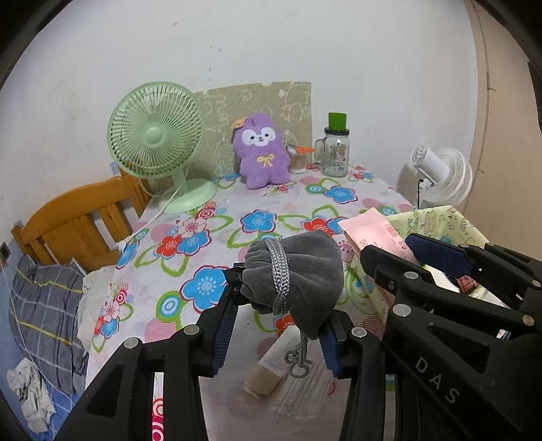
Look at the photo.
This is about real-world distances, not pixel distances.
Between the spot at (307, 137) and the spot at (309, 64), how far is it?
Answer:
Around 25.5 cm.
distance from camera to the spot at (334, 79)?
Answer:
Around 51.3 cm.
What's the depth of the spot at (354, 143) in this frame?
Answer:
Around 66.8 cm.
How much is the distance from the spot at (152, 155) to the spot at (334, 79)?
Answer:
Around 58.4 cm.
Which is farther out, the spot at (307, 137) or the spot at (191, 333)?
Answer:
The spot at (307, 137).
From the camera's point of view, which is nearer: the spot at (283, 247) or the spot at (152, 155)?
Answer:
The spot at (283, 247).
